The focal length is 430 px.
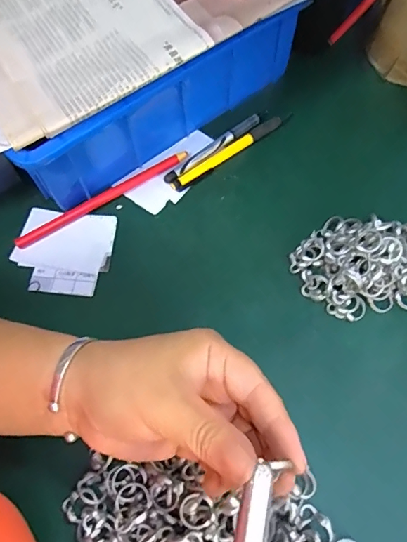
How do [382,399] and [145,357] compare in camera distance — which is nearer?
[145,357]

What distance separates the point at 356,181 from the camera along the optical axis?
1.302ft

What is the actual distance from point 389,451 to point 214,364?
0.17 m

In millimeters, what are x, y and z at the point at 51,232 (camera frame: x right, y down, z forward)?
(-132, -34, 379)

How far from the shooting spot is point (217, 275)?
360mm

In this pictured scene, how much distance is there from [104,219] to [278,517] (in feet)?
0.87

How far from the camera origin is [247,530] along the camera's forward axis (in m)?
0.18

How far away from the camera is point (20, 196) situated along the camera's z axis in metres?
0.40

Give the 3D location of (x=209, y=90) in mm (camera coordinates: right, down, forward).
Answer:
(5, -160, 385)

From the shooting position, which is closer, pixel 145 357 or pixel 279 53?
pixel 145 357

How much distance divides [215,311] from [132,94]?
17.5cm

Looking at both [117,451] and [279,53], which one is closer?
[117,451]

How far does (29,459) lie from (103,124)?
0.25m

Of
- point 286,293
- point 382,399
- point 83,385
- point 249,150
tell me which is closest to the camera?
point 83,385

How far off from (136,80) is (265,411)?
0.781 ft

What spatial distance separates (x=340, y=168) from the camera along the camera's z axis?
0.40 metres

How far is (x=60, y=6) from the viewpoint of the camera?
352 millimetres

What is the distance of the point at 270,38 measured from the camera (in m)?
0.38

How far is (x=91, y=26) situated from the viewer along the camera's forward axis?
13.43 inches

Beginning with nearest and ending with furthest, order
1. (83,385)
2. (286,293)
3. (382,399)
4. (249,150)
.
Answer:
(83,385)
(382,399)
(286,293)
(249,150)

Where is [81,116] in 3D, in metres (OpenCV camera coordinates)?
(-0.086, -0.109, 0.306)

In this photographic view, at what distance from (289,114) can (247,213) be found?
0.386 feet

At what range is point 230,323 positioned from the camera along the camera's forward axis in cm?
34.4
